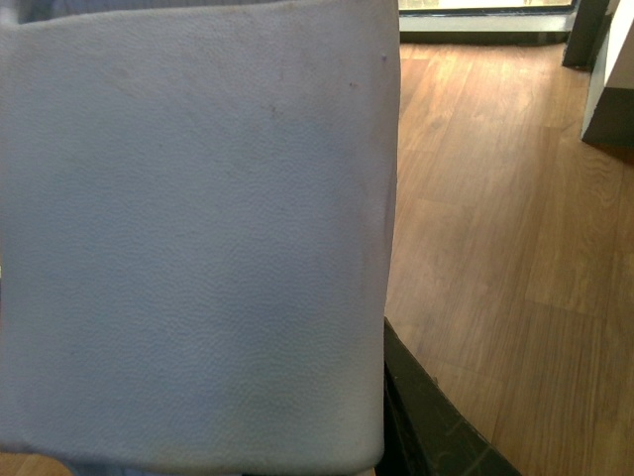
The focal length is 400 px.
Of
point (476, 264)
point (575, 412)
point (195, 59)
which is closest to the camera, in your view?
point (195, 59)

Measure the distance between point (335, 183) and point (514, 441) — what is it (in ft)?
1.688

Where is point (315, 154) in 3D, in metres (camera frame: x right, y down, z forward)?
(0.000, -0.014, 0.063)

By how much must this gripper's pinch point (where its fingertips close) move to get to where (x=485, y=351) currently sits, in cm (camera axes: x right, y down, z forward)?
(21.6, 12.2, 42.0)

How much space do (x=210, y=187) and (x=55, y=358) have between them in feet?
0.129

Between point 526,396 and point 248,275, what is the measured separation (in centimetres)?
53.3

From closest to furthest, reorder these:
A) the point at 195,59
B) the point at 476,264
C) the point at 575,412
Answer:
the point at 195,59
the point at 575,412
the point at 476,264

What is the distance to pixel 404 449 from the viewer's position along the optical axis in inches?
2.38

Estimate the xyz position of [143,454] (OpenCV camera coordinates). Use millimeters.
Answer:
(-27, 33, 61)

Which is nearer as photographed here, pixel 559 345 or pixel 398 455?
pixel 398 455

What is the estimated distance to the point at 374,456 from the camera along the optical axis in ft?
0.212

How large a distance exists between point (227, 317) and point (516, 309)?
57.6cm

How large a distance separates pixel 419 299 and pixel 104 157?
560 mm

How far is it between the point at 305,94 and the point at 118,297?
0.044m

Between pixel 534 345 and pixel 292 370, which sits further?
pixel 534 345

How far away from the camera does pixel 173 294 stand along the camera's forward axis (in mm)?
62

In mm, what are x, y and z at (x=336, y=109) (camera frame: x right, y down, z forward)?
(3, -21, 63)

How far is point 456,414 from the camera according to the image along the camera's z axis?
0.066 m

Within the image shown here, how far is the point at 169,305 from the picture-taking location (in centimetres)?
6.2

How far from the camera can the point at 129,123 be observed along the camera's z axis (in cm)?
6.2

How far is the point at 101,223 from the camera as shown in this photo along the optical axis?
0.208 feet

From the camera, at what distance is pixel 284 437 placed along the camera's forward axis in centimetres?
6.0

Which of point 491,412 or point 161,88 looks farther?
point 491,412

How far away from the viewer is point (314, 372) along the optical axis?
0.209 ft

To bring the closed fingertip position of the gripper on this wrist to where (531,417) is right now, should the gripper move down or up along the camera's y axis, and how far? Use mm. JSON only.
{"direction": "down", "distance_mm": 187}

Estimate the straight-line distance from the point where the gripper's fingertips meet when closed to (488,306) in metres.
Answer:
0.519

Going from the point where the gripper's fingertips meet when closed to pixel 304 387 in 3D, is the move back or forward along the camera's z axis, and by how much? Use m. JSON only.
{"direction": "back", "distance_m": 0.039}
